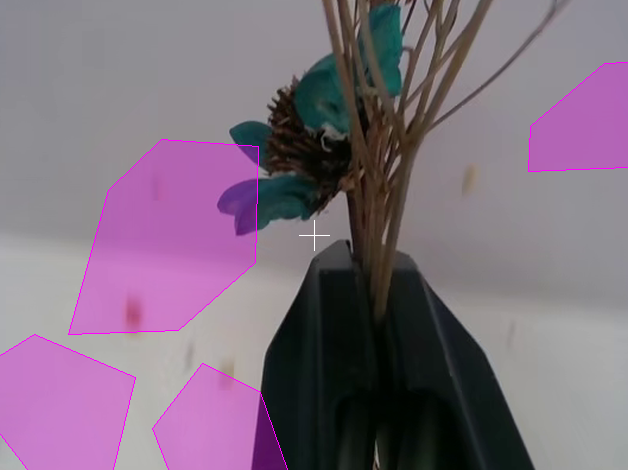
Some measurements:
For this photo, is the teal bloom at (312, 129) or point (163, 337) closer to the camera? teal bloom at (312, 129)
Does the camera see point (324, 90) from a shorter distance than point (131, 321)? Yes
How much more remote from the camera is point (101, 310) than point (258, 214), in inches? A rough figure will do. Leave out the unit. 6
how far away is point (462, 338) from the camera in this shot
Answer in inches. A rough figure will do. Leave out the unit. 3
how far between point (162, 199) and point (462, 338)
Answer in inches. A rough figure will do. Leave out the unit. 10
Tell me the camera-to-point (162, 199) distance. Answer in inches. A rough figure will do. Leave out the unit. 12
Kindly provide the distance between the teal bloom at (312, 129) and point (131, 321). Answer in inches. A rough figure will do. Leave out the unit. 8
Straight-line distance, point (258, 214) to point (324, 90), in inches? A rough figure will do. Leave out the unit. 1
